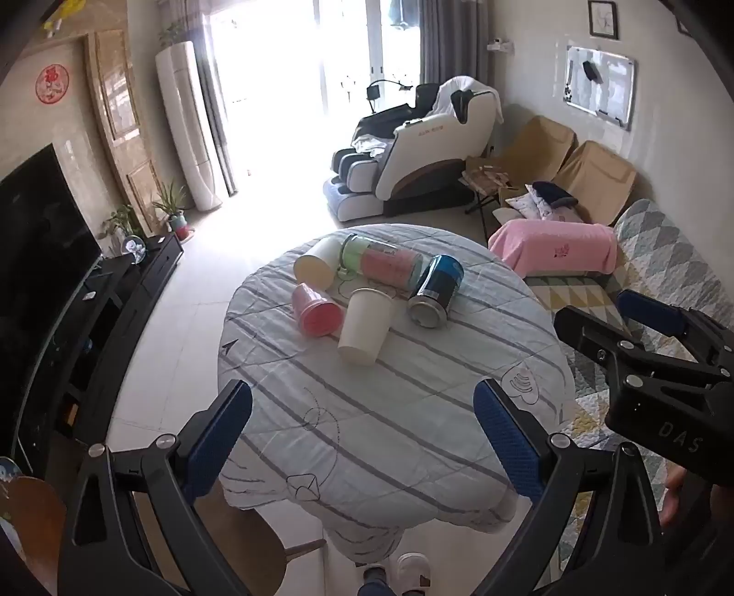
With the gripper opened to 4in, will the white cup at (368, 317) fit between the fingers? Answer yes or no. Yes.
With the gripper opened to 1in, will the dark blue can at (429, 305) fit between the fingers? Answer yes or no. No.
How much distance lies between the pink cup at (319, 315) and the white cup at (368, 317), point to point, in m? 0.072m.
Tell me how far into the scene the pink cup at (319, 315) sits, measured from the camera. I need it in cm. 39.4cm.
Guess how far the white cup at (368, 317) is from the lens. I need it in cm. 36.7cm.
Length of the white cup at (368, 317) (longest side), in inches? 4.0in.
